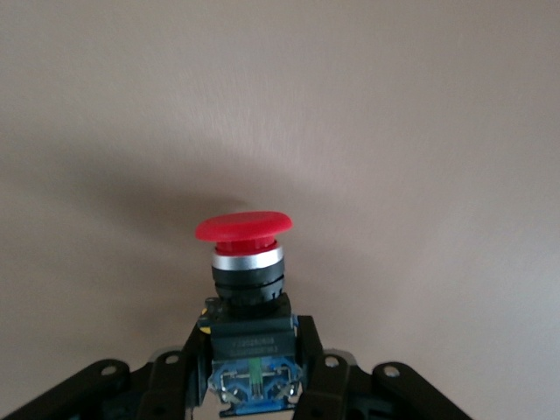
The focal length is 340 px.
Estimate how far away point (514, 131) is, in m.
0.223
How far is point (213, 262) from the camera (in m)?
0.133
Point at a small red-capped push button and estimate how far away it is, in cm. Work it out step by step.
Pixel: (240, 234)
Opposite edges: (199, 238), (288, 228)
Apparent size = sqrt((288 - 199)^2 + (238 - 228)^2) = 90 px
Physical size: about 3.6 cm
Depth = focal length * physical size / apparent size = 340 * 3.6 / 90 = 13.6 cm
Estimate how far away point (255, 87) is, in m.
0.194
